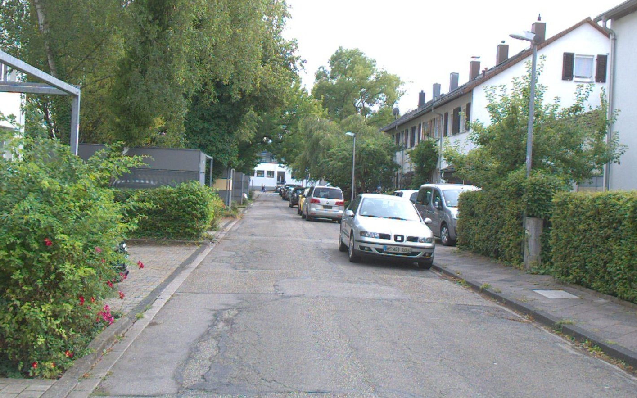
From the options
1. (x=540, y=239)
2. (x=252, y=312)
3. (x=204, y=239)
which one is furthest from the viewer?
(x=204, y=239)

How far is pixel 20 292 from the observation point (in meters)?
5.77

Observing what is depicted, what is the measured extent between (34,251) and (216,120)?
28.0 metres

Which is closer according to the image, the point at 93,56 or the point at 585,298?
the point at 585,298

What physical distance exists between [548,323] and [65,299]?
6055mm

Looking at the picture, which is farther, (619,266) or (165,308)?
(619,266)

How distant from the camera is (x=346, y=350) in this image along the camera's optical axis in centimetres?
684

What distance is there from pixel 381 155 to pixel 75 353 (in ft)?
134

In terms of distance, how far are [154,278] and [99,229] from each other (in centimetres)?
525

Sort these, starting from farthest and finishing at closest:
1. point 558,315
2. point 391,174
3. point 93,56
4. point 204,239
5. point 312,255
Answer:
1. point 391,174
2. point 93,56
3. point 204,239
4. point 312,255
5. point 558,315

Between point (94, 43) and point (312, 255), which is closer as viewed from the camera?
point (312, 255)

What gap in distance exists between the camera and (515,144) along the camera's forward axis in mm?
16763

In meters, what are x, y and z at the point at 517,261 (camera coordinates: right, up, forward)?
(4.05, -1.22, 15.01)

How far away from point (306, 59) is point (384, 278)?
23.9m

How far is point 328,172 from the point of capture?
5147 cm

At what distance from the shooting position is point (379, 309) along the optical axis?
30.6 feet

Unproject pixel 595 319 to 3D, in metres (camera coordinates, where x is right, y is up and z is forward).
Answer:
(3.37, -1.40, 9.00)

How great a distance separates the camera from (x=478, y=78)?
39694 millimetres

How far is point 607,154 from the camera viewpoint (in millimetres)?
16962

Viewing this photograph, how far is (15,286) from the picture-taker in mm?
5933

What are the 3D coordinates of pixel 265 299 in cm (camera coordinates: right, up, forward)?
(-72, -129, 984)

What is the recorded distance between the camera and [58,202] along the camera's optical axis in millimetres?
6079

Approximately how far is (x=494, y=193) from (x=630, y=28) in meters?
5.97
